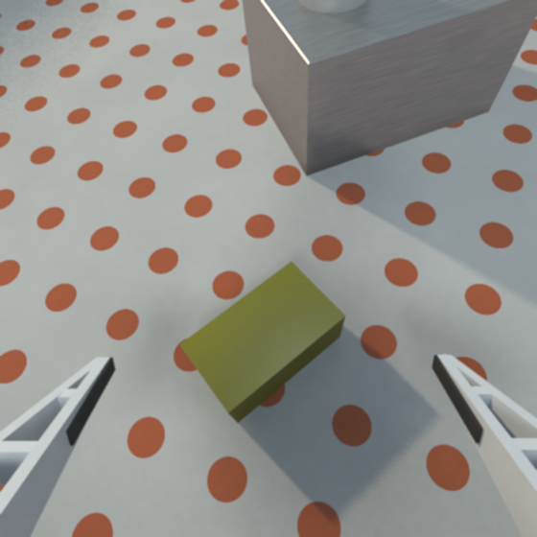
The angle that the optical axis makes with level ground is 61°.
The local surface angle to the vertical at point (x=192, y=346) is 90°.
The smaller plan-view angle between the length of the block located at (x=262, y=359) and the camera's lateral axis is 39°.
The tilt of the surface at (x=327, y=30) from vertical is 90°.
